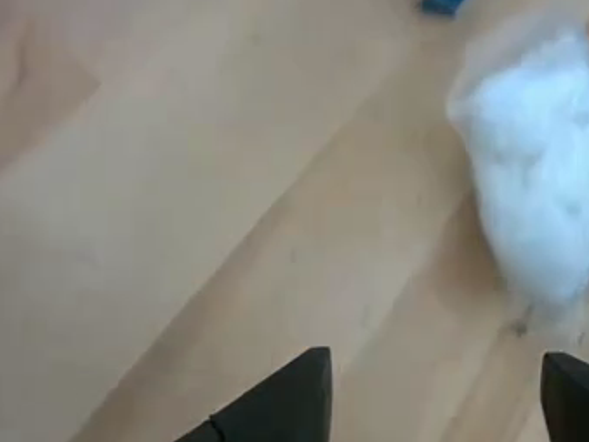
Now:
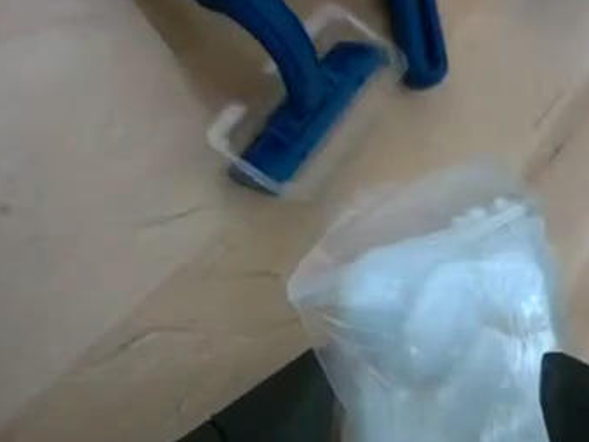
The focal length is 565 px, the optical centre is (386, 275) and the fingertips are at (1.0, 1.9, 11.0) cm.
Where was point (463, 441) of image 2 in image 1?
[554, 196]
